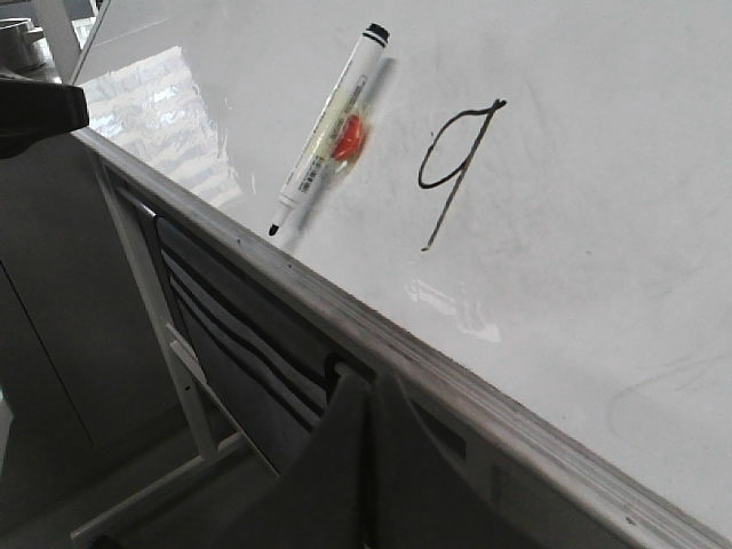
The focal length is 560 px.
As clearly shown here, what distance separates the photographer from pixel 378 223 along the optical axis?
0.315m

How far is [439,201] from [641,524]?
0.165 meters

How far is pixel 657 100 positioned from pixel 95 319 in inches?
46.37

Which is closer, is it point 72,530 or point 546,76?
point 546,76

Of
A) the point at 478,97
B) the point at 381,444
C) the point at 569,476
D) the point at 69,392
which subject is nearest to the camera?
the point at 381,444

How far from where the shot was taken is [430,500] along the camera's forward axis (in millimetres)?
70

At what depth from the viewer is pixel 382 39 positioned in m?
0.323

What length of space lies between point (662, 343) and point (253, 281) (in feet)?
0.913

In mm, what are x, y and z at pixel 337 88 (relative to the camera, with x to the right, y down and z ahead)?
(-19, -102, 328)

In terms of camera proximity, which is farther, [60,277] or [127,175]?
[60,277]

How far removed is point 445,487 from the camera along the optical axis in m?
0.073

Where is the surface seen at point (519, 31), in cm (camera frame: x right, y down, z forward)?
(7.5, -11.6, 28.3)

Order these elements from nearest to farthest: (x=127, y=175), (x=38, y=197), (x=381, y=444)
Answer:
1. (x=381, y=444)
2. (x=127, y=175)
3. (x=38, y=197)

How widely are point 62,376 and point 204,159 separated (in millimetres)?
921

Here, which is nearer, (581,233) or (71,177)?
(581,233)

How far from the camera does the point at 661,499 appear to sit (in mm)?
190

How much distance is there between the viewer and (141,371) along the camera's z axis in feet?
4.164

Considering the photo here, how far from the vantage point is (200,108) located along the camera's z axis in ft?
1.655

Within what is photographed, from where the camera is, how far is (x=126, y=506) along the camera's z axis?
1.210 meters

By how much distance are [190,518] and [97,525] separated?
18.6 centimetres

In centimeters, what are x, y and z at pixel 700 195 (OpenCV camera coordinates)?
(12.1, -2.5, 20.8)

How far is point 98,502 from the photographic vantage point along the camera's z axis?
4.177 ft

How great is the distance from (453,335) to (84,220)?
1.009 metres
